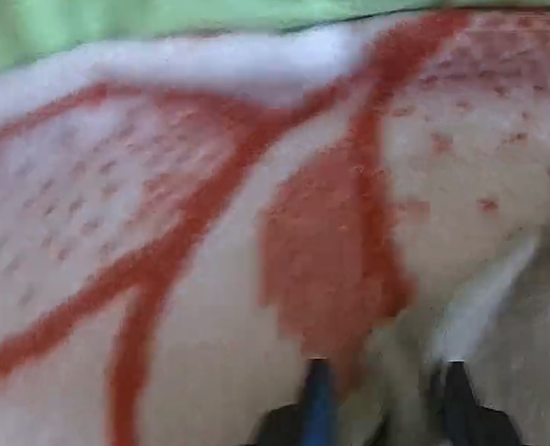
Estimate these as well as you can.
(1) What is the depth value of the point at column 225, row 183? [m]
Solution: Depth: 0.193 meters.
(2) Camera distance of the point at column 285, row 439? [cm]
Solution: I'd estimate 8.1 centimeters.
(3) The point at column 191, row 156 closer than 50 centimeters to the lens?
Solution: Yes
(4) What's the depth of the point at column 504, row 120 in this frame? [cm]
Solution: Approximately 17.7 centimeters.
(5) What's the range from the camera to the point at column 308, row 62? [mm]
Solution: 190 millimeters, roughly.
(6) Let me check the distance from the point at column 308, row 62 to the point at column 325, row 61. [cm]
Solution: About 0.7 centimeters apart.
